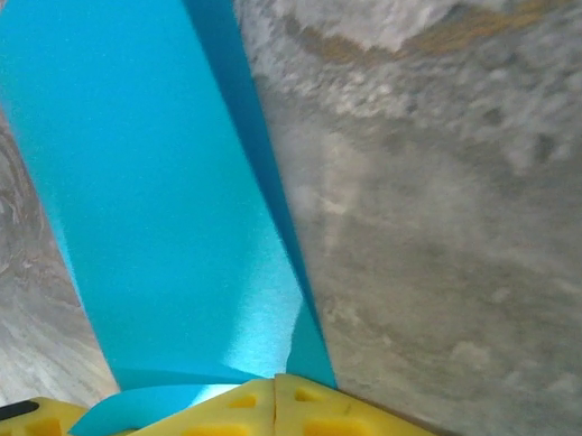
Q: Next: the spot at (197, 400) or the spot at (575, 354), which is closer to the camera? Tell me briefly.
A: The spot at (575, 354).
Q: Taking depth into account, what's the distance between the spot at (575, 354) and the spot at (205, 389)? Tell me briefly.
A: roughly 8 centimetres
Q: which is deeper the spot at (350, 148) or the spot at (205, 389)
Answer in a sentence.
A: I'd go with the spot at (205, 389).
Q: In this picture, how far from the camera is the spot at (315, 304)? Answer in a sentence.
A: It's 8 centimetres away.
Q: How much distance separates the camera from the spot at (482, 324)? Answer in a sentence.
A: That's 6 centimetres.
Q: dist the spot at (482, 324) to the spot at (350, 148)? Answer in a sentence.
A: I get 3 centimetres.
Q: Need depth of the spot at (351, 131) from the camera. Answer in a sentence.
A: I'd estimate 7 centimetres.
